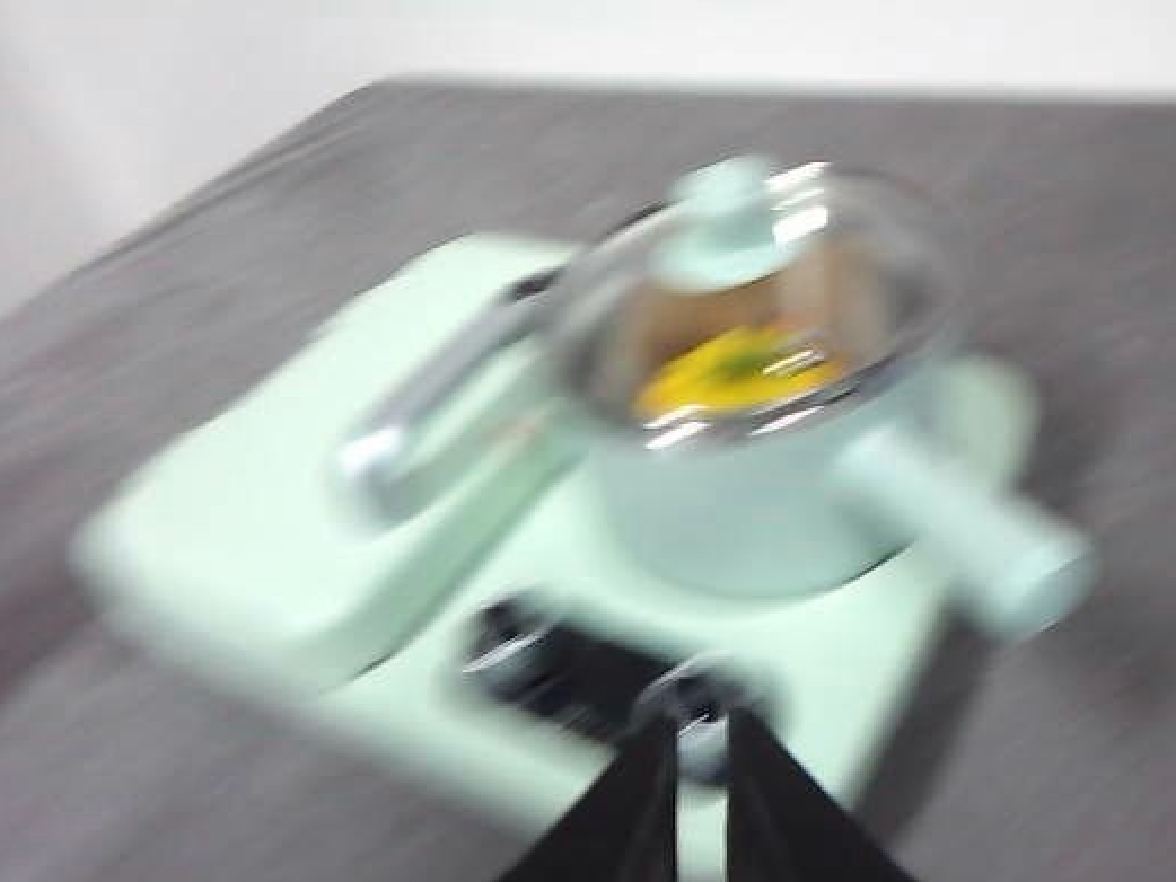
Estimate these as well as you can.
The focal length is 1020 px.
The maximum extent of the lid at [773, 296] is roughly 15 centimeters.
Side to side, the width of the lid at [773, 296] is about 9 centimeters.
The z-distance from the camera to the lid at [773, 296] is 37 centimeters.
